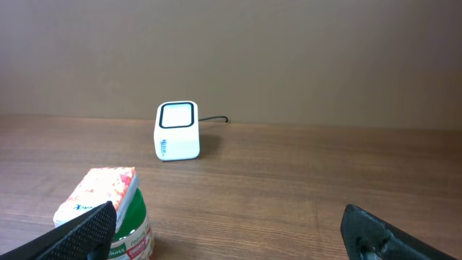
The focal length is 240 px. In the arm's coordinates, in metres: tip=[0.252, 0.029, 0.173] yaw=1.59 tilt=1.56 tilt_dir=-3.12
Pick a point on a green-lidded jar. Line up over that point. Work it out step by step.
Green-lidded jar: pixel (132, 245)
Spot straight below the gripper: below the image
Offset right in the image ≈ -0.105 m
Offset up in the image ≈ 0.097 m
Image right, in the arm's axes = (cos(yaw), sin(yaw)) = (cos(1.59), sin(1.59)) = (-0.019, 1.000)
Image up, in the arm's axes = (-sin(yaw), cos(yaw)) = (-1.000, -0.019)
Move = offset right * image right + offset up * image up = -0.105 * (-0.019, 1.000) + 0.097 * (-1.000, -0.019) = (-0.095, -0.107) m
Target = tip + move = (0.252, 0.029) + (-0.095, -0.107) = (0.157, -0.078) m
Length of the move = sqrt((-0.095)^2 + (-0.107)^2) = 0.143 m
Lined up to begin with (within 0.02 m)? 0.143 >= 0.02, so no
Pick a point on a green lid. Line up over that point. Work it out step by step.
Green lid: pixel (135, 215)
Spot straight below the gripper: below the image
Offset right in the image ≈ -0.102 m
Offset up in the image ≈ 0.112 m
Image right, in the arm's axes = (cos(yaw), sin(yaw)) = (cos(1.59), sin(1.59)) = (-0.019, 1.000)
Image up, in the arm's axes = (-sin(yaw), cos(yaw)) = (-1.000, -0.019)
Move = offset right * image right + offset up * image up = -0.102 * (-0.019, 1.000) + 0.112 * (-1.000, -0.019) = (-0.110, -0.104) m
Target = tip + move = (0.252, 0.029) + (-0.110, -0.104) = (0.142, -0.075) m
Length of the move = sqrt((-0.110)^2 + (-0.104)^2) = 0.151 m
Lined up to begin with (within 0.02 m)? 0.151 >= 0.02, so no
